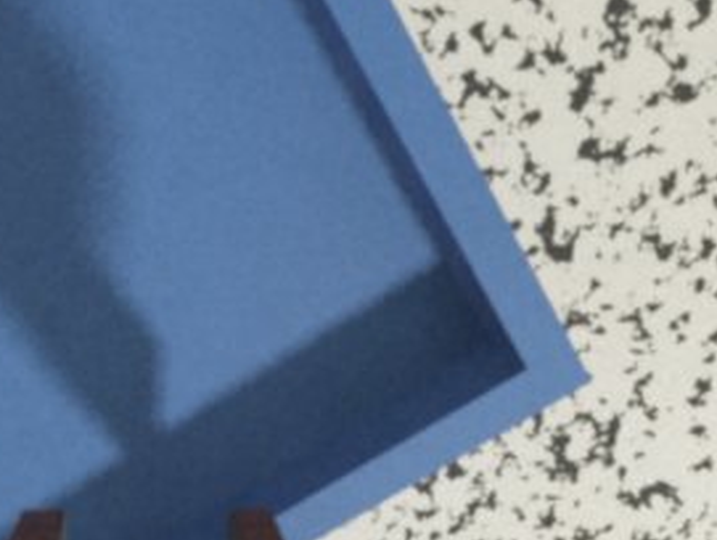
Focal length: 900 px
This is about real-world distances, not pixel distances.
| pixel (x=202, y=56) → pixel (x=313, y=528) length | 66 millimeters |
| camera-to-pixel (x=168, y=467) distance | 133 millimeters |
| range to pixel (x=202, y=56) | 122 millimeters |
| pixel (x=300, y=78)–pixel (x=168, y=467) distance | 59 millimeters |
